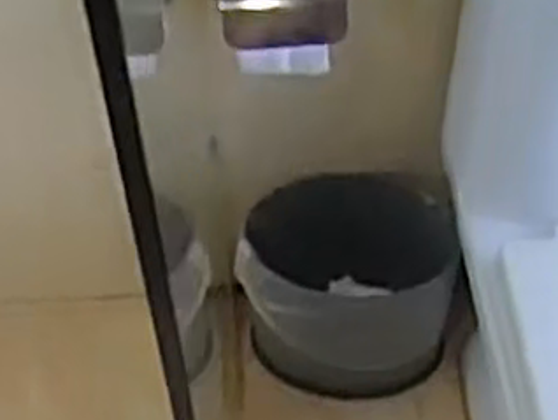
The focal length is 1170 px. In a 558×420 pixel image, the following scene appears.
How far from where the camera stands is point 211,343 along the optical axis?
1705 millimetres

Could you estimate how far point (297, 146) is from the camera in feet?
4.919

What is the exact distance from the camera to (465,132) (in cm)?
135.4

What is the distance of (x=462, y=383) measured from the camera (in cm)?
168.9

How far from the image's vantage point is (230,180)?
152.6 centimetres

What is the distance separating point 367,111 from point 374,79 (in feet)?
0.158

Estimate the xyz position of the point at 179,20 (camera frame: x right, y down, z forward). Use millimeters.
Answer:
(-111, -211, 1334)

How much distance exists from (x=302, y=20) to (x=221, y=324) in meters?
0.639

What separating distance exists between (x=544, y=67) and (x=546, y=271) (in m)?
0.217

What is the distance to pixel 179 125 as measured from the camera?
1.437m

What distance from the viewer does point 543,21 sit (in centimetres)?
123.3

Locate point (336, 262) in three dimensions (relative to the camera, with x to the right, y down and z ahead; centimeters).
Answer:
(8.2, 7.6, 168.8)

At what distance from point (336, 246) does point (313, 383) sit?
0.201 meters

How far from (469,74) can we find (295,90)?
225 millimetres

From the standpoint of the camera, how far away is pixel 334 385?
163.5 cm

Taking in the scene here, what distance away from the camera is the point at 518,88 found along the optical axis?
1.285 metres

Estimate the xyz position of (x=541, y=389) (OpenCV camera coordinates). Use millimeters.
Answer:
(259, 176, 1144)
